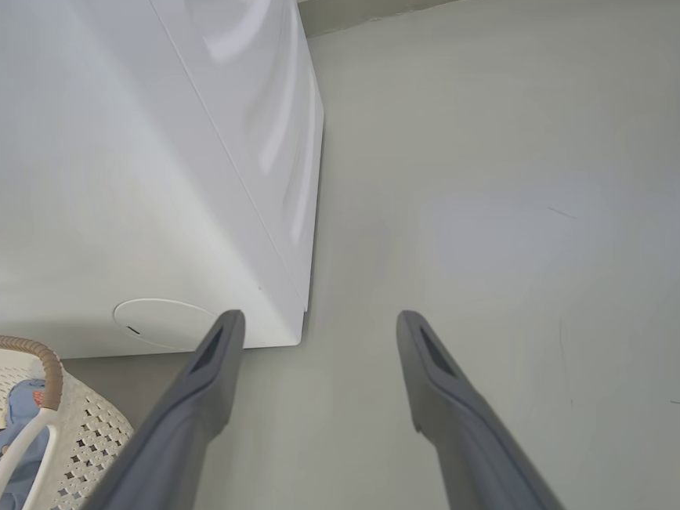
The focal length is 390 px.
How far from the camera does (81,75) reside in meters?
0.146

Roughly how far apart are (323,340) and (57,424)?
0.749ft

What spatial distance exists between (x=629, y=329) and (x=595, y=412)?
80 mm

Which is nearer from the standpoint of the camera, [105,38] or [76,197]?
[105,38]

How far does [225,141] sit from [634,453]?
35.3 cm

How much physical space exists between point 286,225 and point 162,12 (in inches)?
7.76

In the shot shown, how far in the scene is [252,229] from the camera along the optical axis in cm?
27.3

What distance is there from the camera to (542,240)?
0.395 meters

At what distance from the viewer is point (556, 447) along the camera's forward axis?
0.942 feet

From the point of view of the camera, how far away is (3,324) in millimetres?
335

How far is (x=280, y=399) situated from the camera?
1.156 feet

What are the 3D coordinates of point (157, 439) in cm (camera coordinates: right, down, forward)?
(-2.9, 3.0, 5.9)

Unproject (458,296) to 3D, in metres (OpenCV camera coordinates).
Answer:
(0.114, 0.040, 0.378)

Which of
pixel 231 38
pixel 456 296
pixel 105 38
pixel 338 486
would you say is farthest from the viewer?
pixel 456 296

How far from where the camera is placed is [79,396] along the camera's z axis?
0.286 metres

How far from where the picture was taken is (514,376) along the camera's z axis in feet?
1.062

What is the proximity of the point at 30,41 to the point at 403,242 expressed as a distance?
14.15 inches

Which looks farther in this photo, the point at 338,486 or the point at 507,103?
the point at 507,103

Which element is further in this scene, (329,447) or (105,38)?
(329,447)

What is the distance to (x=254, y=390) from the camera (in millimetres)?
363

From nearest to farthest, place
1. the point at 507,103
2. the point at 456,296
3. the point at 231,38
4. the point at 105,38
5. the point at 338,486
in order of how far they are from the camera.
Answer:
the point at 105,38
the point at 231,38
the point at 338,486
the point at 456,296
the point at 507,103

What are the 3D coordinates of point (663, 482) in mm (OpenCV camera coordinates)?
(218, 153, 261)

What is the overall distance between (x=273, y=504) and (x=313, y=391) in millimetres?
96
